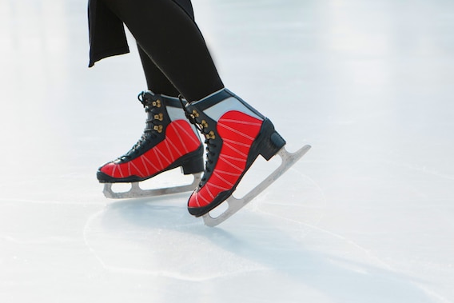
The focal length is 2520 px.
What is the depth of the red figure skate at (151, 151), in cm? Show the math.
Edge pixels: (148, 90), (148, 196)
True size ≈ 25.6 cm
Apparent size = 196 - 90 = 106 px
Distance = focal length × true size / apparent size = 2520 × 25.6 / 106 = 608.6 cm
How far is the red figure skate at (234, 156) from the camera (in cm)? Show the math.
Edge pixels: (220, 89), (220, 223)
True size ≈ 30.9 cm
Apparent size = 223 - 89 = 134 px
Distance = focal length × true size / apparent size = 2520 × 30.9 / 134 = 581.1 cm
